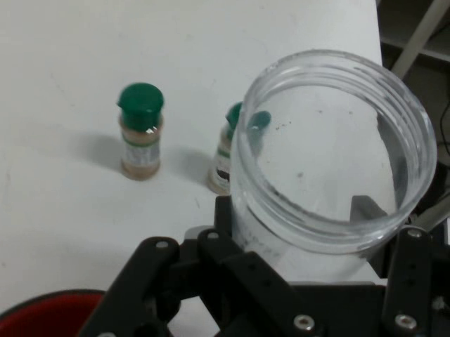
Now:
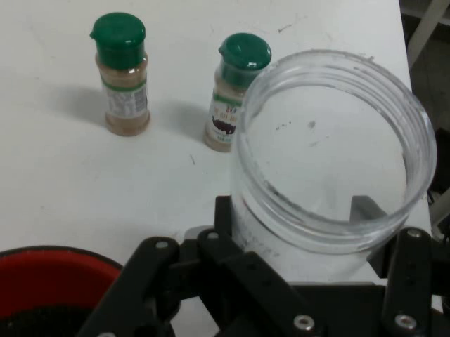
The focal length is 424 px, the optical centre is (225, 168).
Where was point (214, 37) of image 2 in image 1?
[215, 86]
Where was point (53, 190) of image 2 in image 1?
[77, 231]
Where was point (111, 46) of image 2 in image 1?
[134, 114]
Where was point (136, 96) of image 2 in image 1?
[151, 150]
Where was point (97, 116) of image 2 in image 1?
[113, 161]
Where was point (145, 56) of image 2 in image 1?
[162, 119]
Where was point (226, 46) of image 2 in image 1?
[232, 114]
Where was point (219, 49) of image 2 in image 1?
[225, 116]
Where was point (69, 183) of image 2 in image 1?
[91, 224]
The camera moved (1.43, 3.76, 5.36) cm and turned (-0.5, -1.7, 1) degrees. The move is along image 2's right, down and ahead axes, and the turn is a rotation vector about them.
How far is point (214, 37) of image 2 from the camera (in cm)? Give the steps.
Match in image 1: (215, 86)
Lens distortion: small
With the camera's turn undone = (215, 86) rotated by (0.5, 1.7, -1) degrees = (226, 82)
Parallax in y = 82 - 37 = 45 px
Pixels from centre = 82 - 168 = -86 px
Depth = (focal length · move down - pixels from centre · move ahead) / parallax = (424 · 3.76 - (-86) · 5.36) / 45 = (1594.24 - (-460.96)) / 45 = 2055.2 / 45 = 45.7 cm
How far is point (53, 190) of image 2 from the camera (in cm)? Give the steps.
Match in image 1: (77, 231)
Lens distortion: small
With the camera's turn undone = (77, 231) rotated by (0.5, 1.7, -1) degrees = (92, 229)
Parallax in x = 92 - 53 = 39 px
Pixels from centre = 92 - 225 = -133 px
Depth = (focal length · move right - pixels from centre · move ahead) / parallax = (424 · 1.43 - (-133) · 5.36) / 39 = (606.32 - (-712.88)) / 39 = 1319.2 / 39 = 33.8 cm
